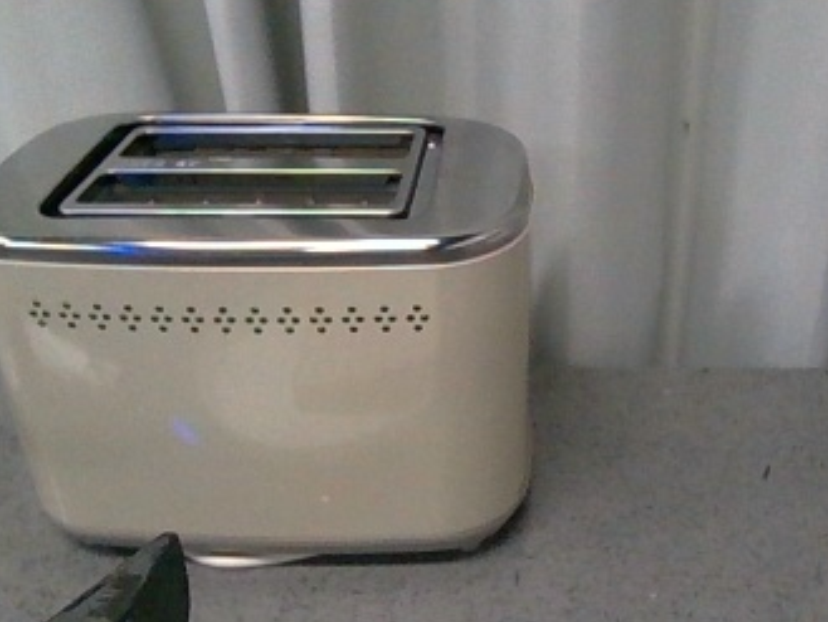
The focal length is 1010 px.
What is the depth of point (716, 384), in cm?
63.8
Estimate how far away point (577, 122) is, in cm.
58.2
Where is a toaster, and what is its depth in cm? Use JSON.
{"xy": [257, 318], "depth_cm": 41.4}
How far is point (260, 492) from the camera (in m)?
0.463
